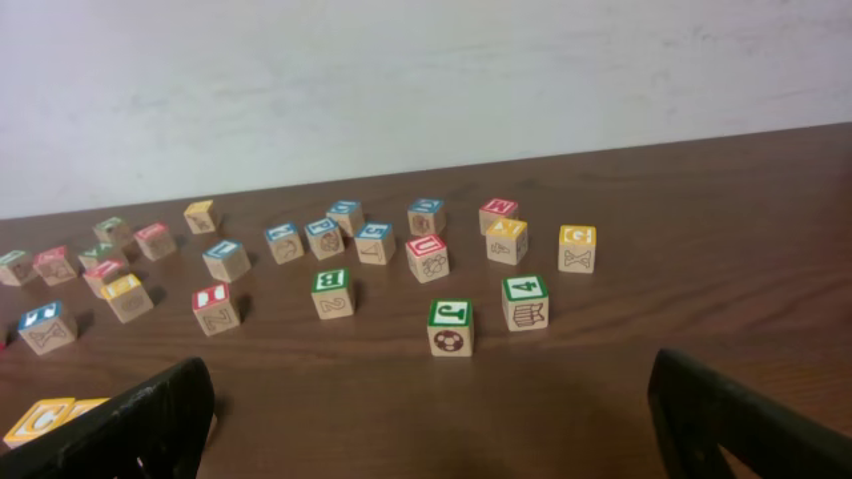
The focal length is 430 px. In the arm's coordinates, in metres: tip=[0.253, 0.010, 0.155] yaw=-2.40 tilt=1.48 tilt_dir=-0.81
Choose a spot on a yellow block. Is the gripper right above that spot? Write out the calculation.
Yellow block: at (575, 234)
Going straight down, the gripper lands: below the picture
Error right in the picture ≈ 0.114 m
Error up in the picture ≈ 0.265 m
Picture right, in the arm's axes = (cos(yaw), sin(yaw)) = (cos(-2.40), sin(-2.40)) = (-0.737, -0.675)
Picture up, in the arm's axes = (-sin(yaw), cos(yaw)) = (0.675, -0.737)
Move = error right * picture right + error up * picture up = 0.114 * (-0.737, -0.675) + 0.265 * (0.675, -0.737) = (0.095, -0.272) m
New position = tip + move = (0.253, 0.010) + (0.095, -0.272) = (0.348, -0.262) m
Length of the move = sqrt(0.095^2 + (-0.272)^2) = 0.288 m
Lined up (within 0.02 m)? 0.288 >= 0.02, so no
